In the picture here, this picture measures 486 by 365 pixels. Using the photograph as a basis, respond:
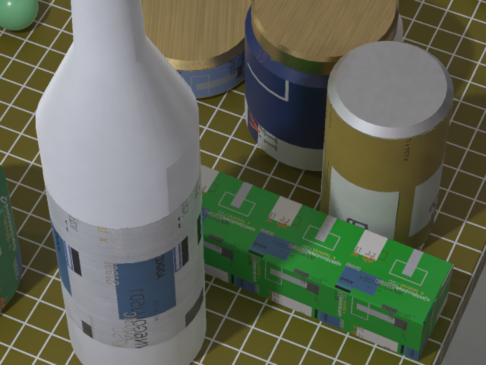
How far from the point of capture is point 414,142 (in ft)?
2.837

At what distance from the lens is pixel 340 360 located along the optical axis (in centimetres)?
91.8

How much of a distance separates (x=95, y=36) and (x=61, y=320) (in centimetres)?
26.3

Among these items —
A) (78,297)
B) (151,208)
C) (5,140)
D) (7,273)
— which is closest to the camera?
(151,208)

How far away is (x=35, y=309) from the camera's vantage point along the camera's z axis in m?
0.937

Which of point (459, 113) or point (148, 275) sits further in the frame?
point (459, 113)

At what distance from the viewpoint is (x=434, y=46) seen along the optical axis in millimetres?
1051

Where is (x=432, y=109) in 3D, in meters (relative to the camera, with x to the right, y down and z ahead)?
(0.098, -0.038, 0.865)

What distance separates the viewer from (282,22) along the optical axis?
0.927m

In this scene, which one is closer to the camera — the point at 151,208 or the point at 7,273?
the point at 151,208

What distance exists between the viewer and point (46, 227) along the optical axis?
97.0 cm

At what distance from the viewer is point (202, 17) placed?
1.019 m

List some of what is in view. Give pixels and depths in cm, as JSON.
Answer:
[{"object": "box", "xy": [321, 265], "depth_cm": 90.8}]

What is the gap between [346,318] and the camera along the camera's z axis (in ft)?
3.010

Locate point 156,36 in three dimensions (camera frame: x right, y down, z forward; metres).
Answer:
(-0.052, -0.088, 1.010)

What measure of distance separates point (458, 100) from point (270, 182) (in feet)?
0.428

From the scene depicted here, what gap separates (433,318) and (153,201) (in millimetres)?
212

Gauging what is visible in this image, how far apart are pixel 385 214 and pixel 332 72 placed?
0.087 m
